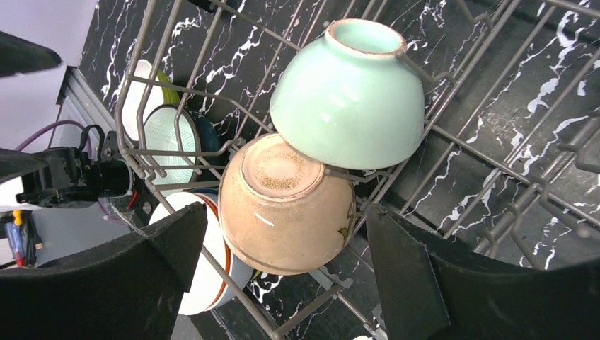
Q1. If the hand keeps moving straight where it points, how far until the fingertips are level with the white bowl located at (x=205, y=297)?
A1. ~11 mm

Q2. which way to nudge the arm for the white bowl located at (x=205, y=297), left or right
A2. left

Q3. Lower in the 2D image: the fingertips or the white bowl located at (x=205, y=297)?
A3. the white bowl located at (x=205, y=297)

